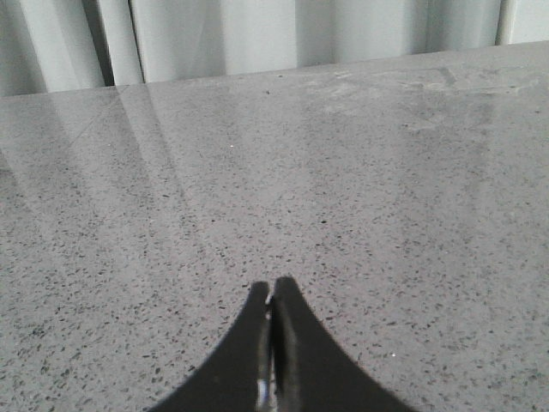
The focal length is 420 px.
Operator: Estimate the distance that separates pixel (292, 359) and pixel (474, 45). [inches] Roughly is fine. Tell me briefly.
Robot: approx 27 inches
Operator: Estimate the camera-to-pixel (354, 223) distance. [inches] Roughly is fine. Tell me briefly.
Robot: It's 10 inches away.
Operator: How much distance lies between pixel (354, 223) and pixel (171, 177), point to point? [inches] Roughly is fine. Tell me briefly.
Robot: About 6 inches.
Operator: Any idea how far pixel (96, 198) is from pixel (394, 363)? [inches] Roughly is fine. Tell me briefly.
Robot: I'd say 10 inches.
